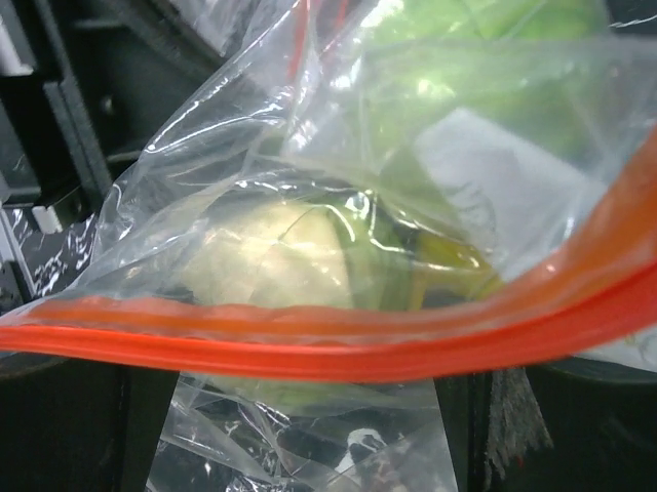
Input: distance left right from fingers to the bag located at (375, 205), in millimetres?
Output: For the fingers to line up with the bag located at (375, 205), the hand should shift 32 mm right.
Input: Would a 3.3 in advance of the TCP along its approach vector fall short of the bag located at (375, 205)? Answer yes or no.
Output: No.
